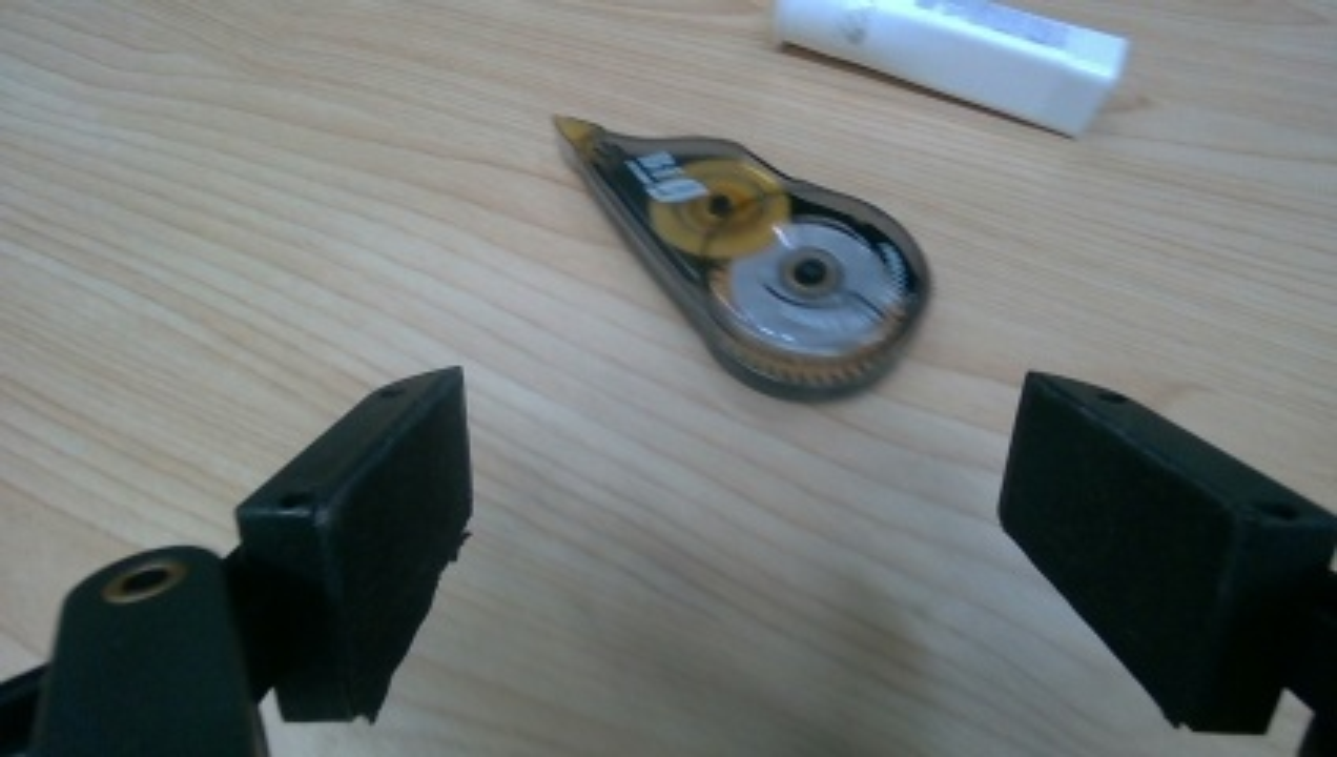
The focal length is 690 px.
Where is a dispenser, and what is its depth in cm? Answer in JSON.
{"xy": [752, 266], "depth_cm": 14.4}
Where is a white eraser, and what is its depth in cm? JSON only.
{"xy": [950, 48], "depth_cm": 18.0}
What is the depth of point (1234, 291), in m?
0.16
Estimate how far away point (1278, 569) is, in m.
0.06
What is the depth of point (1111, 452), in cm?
7.8
